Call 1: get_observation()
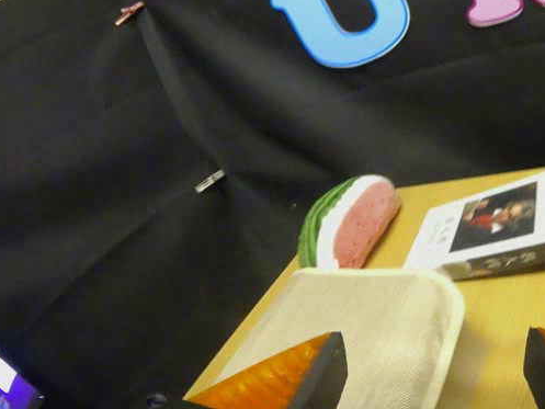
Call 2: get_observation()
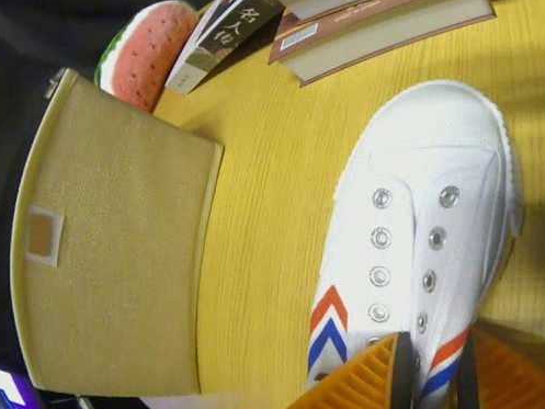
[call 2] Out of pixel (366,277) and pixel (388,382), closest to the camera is pixel (388,382).
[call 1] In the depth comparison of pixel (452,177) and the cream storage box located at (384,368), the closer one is the cream storage box located at (384,368).
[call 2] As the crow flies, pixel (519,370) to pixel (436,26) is 244 millimeters.
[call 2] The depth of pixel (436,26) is 205 millimeters.
